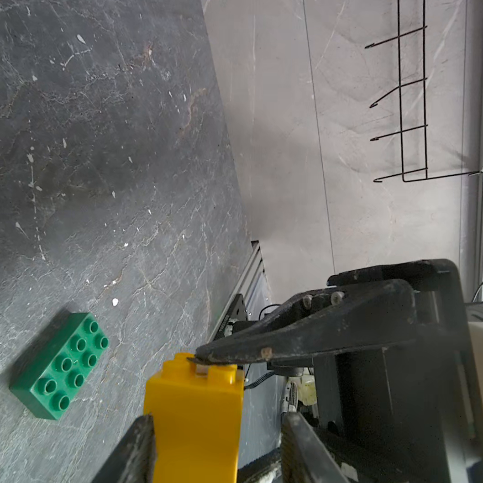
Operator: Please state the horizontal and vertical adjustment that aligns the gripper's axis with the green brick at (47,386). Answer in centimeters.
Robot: left: 10.9cm, then down: 6.7cm
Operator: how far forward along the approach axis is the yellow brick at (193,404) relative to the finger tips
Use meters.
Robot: around 0.006m
